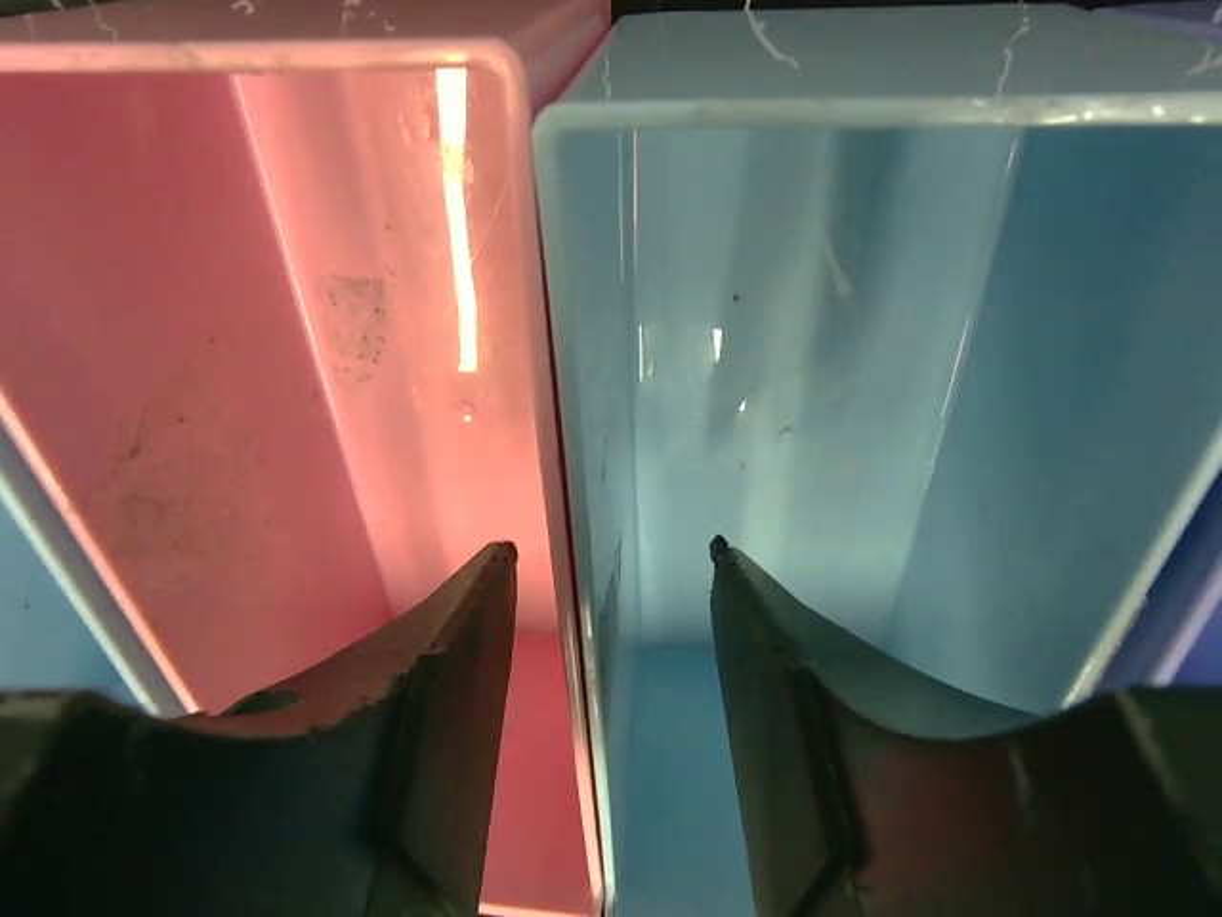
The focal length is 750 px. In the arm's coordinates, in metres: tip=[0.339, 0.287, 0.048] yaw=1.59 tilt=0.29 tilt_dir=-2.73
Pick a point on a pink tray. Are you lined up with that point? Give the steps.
Pink tray: pixel (277, 367)
Where the gripper would land: (609, 564)
Offset right in the picture ≈ -0.070 m
Offset up in the picture ≈ 0.031 m
Picture right, in the arm's axes = (cos(yaw), sin(yaw)) = (cos(1.59), sin(1.59)) = (-0.019, 1.000)
Picture up, in the arm's axes = (-sin(yaw), cos(yaw)) = (-1.000, -0.019)
Move = offset right × picture right + offset up × picture up = -0.070 × (-0.019, 1.000) + 0.031 × (-1.000, -0.019) = (-0.030, -0.071) m
New position = tip + move = (0.339, 0.287) + (-0.030, -0.071) = (0.309, 0.216) m
Length of the move = √((-0.030)² + (-0.071)²) = 0.077 m
Lined up (within 0.02 m)? 0.077 ≥ 0.02, so no
